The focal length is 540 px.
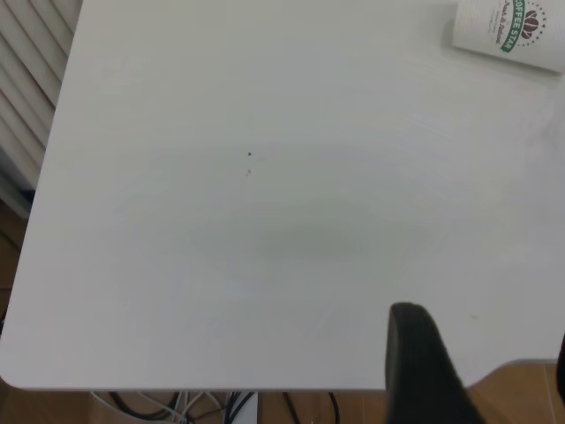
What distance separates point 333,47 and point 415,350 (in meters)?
0.552

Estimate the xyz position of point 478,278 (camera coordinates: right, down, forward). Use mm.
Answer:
(169, 54, 487)

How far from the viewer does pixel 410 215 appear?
0.517 m

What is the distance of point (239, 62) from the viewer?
1.997ft

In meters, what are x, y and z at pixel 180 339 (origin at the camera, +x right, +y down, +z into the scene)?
(-0.096, 0.108, 0.483)

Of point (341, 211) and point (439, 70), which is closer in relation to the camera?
point (341, 211)

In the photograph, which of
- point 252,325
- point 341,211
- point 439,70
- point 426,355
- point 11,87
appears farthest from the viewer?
point 11,87

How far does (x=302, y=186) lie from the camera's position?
53.9 cm

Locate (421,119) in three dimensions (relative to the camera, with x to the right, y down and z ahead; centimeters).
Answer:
(13.7, -10.2, 56.1)

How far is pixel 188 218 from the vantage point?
0.532 m

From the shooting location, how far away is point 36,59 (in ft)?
2.591

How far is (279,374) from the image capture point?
465 mm

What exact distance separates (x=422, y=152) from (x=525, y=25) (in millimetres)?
162

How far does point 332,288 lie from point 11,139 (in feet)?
2.145

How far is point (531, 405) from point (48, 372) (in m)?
1.121

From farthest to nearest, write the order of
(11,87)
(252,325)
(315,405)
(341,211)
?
(315,405) → (11,87) → (341,211) → (252,325)

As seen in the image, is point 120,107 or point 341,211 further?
point 120,107

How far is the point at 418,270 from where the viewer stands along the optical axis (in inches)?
19.44

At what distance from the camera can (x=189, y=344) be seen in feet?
1.578

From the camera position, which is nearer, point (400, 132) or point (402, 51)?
point (400, 132)

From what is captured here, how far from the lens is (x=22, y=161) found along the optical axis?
93.0 cm

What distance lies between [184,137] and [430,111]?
258mm

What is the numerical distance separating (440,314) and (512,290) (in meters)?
0.067
